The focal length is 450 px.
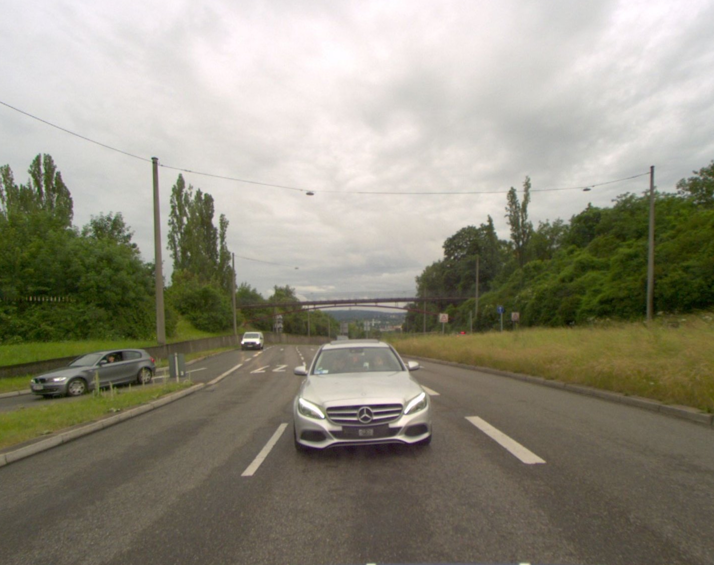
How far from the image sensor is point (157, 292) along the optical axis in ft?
110

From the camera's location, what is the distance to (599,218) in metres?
69.7

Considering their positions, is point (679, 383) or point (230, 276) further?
point (230, 276)

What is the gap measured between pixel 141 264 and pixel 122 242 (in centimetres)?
481

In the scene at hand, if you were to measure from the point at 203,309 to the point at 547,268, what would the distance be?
43.1m

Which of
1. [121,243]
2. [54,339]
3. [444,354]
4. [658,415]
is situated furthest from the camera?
[121,243]

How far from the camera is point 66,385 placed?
14.5 metres

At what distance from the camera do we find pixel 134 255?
3203 centimetres

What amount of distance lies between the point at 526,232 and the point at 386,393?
7286cm

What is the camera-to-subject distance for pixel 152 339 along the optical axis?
98.7 ft

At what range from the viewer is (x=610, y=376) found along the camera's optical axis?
30.5 ft

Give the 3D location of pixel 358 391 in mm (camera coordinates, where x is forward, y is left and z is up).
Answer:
(5969, -25, -1474)

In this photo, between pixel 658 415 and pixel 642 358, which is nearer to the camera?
pixel 658 415

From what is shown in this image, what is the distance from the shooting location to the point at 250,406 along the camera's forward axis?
35.5ft

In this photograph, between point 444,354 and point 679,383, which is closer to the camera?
point 679,383

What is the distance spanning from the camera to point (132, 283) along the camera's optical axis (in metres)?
30.0

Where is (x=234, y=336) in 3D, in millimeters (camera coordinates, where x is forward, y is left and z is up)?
(54263, 14547, -6698)

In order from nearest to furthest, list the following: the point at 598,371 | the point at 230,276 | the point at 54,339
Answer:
the point at 598,371 → the point at 54,339 → the point at 230,276

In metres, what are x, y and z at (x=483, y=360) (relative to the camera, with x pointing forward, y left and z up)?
(17.76, -5.06, -3.18)

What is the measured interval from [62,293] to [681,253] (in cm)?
4347

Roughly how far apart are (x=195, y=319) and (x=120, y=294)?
1833 cm

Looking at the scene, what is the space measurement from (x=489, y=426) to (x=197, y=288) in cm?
4524

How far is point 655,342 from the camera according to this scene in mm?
10544
